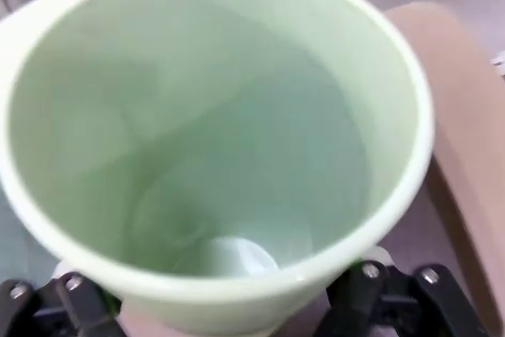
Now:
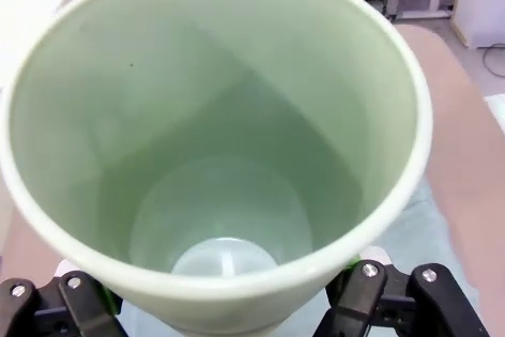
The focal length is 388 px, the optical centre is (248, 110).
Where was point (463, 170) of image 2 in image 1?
[486, 151]
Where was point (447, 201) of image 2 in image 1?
[474, 184]
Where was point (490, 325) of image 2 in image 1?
out of view
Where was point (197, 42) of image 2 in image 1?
[258, 212]
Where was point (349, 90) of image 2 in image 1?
moved
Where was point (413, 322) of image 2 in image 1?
on the gripper
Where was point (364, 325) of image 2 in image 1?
on the gripper
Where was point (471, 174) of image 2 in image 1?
[493, 154]
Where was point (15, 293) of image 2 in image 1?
on the gripper
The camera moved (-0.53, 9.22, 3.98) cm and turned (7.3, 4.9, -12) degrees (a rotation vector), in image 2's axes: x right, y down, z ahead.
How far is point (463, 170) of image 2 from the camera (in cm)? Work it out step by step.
Same point in image 1: (486, 151)
Lens distortion: too large to triangulate
Depth by eye ≈ 38.2 cm
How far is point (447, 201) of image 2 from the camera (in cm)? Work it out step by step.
Same point in image 1: (474, 184)
Lens distortion: too large to triangulate
Depth by eye ≈ 35.8 cm
